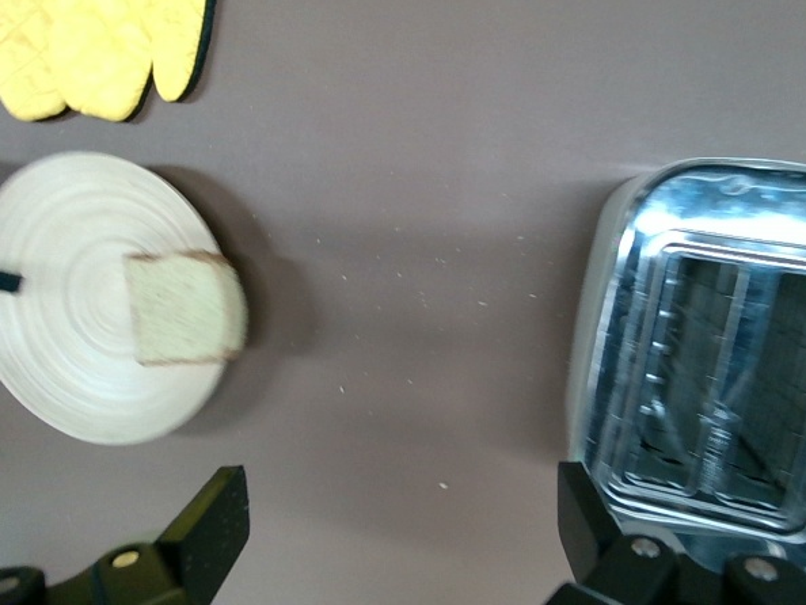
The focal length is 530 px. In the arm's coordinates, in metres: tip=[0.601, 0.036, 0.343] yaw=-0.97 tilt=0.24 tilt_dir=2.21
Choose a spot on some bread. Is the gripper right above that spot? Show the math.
Bread: at (187, 307)
Going straight down, the gripper lands at: (508, 300)
Offset right in the picture ≈ -0.318 m
Offset up in the picture ≈ -0.010 m
Picture right, in the arm's axes = (cos(yaw), sin(yaw)) = (cos(-0.97), sin(-0.97)) = (0.565, -0.825)
Picture up, in the arm's axes = (-sin(yaw), cos(yaw)) = (0.825, 0.565)
Move = offset right × picture right + offset up × picture up = -0.318 × (0.565, -0.825) + (-0.010) × (0.825, 0.565) = (-0.188, 0.257) m
Target = tip + move = (0.601, 0.036) + (-0.188, 0.257) = (0.413, 0.293) m
Distance to move = √((-0.188)² + 0.257²) = 0.318 m
Lined up (within 0.02 m)? 0.318 ≥ 0.02, so no
